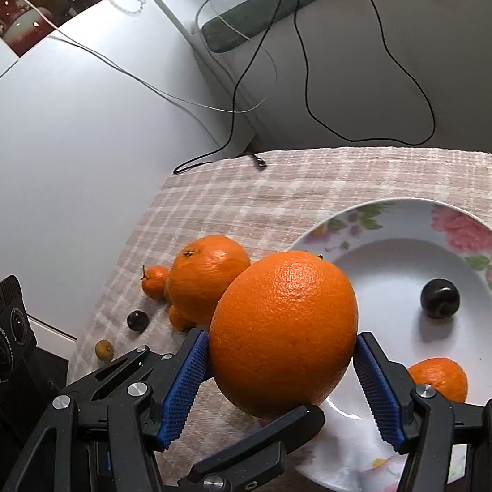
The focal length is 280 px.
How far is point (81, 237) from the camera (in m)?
0.38
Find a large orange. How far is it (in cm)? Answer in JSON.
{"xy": [282, 328], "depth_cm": 9.5}
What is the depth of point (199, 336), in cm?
11.0
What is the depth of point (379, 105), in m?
0.44
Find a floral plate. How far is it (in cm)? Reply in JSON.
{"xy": [389, 246], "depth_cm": 17.5}
